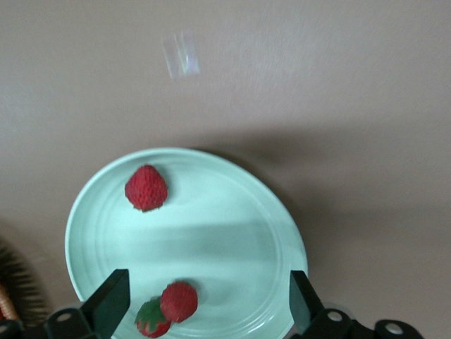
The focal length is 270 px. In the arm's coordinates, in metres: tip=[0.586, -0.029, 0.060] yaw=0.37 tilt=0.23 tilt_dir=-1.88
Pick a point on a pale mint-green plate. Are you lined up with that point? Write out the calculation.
Pale mint-green plate: at (232, 233)
Spot straight below the gripper: (226, 228)
Error right in the image ~ 0.005 m
Error up in the image ~ -0.004 m
Image right, in the arm's axes = (cos(yaw), sin(yaw)) = (cos(0.37), sin(0.37)) = (0.932, 0.362)
Image up, in the arm's axes = (-sin(yaw), cos(yaw)) = (-0.362, 0.932)
Move = error right * image right + error up * image up = 0.005 * (0.932, 0.362) + (-0.004) * (-0.362, 0.932) = (0.006, -0.002) m
Target = tip + move = (0.586, -0.029) + (0.006, -0.002) = (0.592, -0.031) m
Distance to move = sqrt(0.006**2 + (-0.002)**2) = 0.006 m
Lined up (within 0.02 m)? 0.006 < 0.02, so yes
